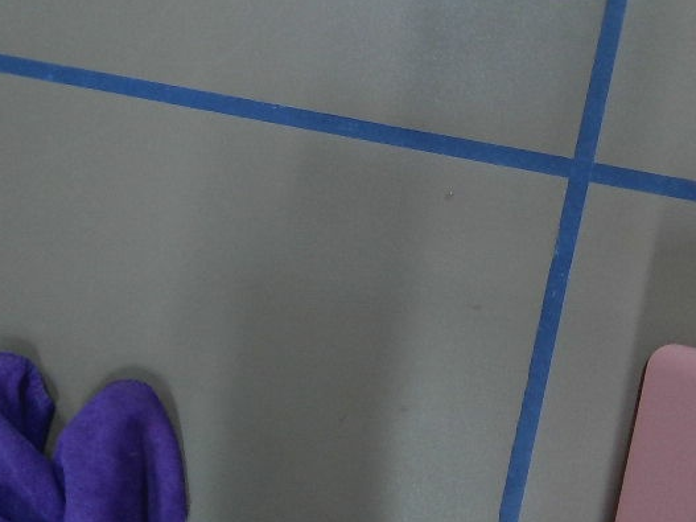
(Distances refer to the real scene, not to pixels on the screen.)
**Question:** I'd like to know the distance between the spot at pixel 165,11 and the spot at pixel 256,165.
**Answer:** 3.8 inches.

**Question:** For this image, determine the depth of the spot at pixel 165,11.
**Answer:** 12.8 inches.

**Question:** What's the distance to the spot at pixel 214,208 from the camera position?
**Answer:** 12.8 inches.

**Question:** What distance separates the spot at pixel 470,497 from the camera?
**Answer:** 12.4 inches.

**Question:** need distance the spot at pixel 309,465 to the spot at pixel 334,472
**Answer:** 0.5 inches.

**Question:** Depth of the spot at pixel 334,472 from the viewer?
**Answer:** 12.7 inches.

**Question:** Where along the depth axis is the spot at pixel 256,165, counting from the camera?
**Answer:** 12.7 inches.

